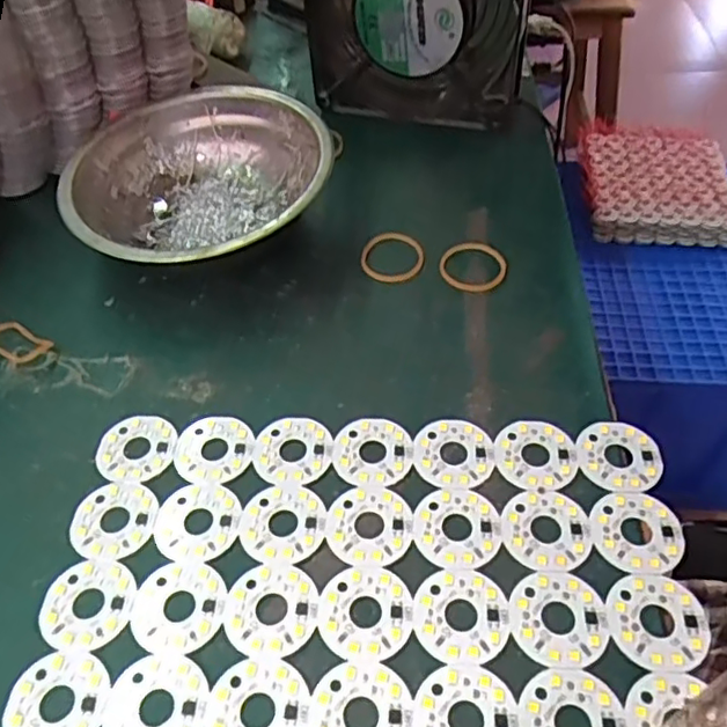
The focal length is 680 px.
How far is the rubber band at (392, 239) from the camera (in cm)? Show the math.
Edges: (360, 258), (424, 257)
Actual size ~ 3.2 cm
Apparent size = sqrt((424 - 360)**2 + (258 - 257)**2) = 64 px
Depth = focal length * actual size / apparent size = 680 * 3.2 / 64 = 34.0 cm
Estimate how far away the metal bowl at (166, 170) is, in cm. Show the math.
Edges: (59, 217), (330, 135)
Actual size ~ 14.1 cm
Apparent size = sqrt((330 - 59)**2 + (217 - 135)**2) = 283 px
Depth = focal length * actual size / apparent size = 680 * 14.1 / 283 = 33.9 cm
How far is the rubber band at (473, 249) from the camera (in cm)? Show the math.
Edges: (439, 267), (507, 267)
Actual size ~ 3.3 cm
Apparent size = 507 - 439 = 68 px
Depth = focal length * actual size / apparent size = 680 * 3.3 / 68 = 33.0 cm
